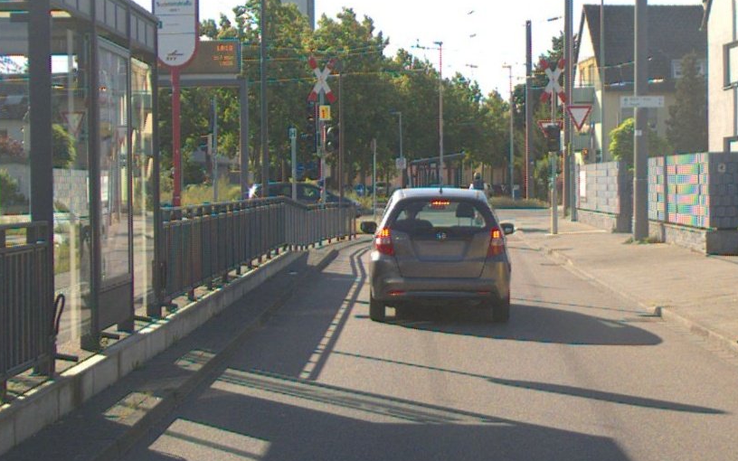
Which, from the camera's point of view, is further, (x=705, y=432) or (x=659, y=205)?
(x=659, y=205)

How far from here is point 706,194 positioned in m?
28.4

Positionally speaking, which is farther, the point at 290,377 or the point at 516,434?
the point at 290,377

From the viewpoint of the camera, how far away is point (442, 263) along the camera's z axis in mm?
16324

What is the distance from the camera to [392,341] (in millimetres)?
14794

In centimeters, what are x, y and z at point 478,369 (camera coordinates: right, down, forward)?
(96, 115, 1268)

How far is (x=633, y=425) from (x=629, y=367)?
3281 millimetres

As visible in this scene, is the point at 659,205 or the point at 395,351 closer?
the point at 395,351

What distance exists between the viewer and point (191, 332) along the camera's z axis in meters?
14.5

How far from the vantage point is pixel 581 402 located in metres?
10.8

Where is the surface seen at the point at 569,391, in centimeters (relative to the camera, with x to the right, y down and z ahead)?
(156, 120, 1134)

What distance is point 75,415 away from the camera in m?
9.20

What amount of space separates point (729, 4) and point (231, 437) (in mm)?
41143

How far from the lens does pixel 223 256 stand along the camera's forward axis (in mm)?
18119

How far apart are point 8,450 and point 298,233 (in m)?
22.2

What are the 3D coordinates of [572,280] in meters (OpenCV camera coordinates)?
(3.44, 0.81, 24.55)

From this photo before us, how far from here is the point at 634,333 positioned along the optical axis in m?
15.9

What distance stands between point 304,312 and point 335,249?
47.3 feet

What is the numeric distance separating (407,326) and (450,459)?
7.92m

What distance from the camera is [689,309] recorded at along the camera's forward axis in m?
17.5

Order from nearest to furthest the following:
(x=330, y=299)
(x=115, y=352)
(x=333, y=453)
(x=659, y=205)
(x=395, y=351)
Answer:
(x=333, y=453) → (x=115, y=352) → (x=395, y=351) → (x=330, y=299) → (x=659, y=205)

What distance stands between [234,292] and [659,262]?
1141 cm

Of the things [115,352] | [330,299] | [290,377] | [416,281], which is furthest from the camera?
[330,299]
